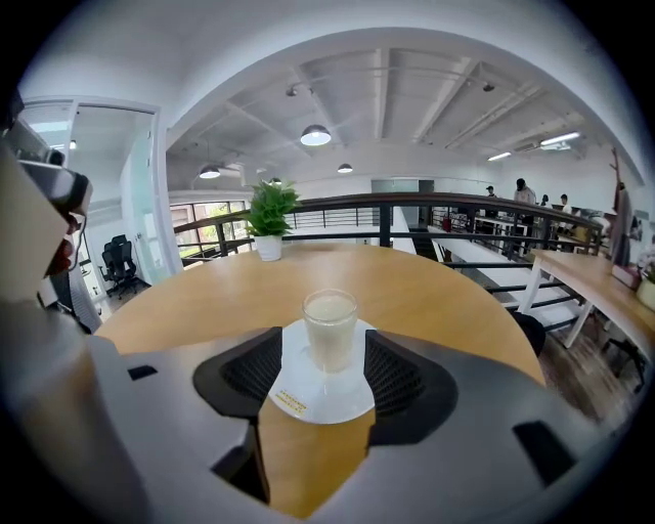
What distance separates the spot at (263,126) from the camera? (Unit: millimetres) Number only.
3158
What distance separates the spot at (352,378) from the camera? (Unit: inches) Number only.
5.2
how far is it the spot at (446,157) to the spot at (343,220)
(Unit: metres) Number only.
4.973
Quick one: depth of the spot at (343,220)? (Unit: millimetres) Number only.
6173
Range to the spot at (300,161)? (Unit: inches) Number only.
214.5
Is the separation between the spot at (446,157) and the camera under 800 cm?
Yes
